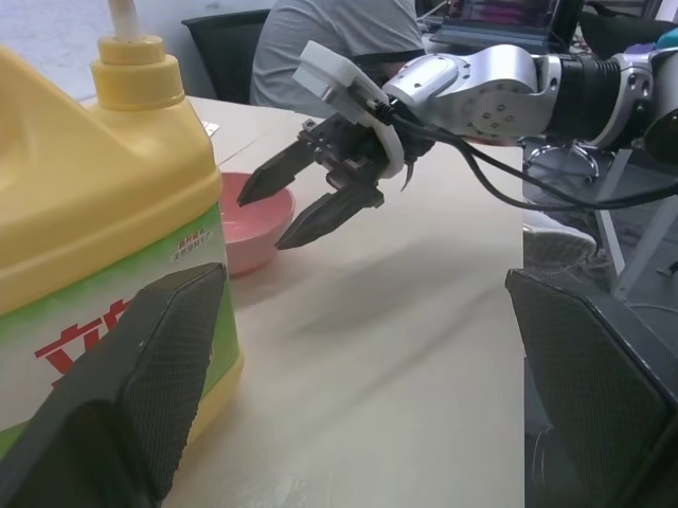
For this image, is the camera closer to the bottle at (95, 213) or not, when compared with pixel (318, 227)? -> yes
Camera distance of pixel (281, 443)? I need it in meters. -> roughly 0.241 m
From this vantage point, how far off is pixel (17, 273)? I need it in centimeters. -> roughly 11.8 cm
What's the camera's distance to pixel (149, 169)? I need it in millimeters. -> roughly 148 mm
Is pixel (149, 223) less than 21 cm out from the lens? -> yes
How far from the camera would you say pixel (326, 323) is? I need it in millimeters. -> roughly 325 mm
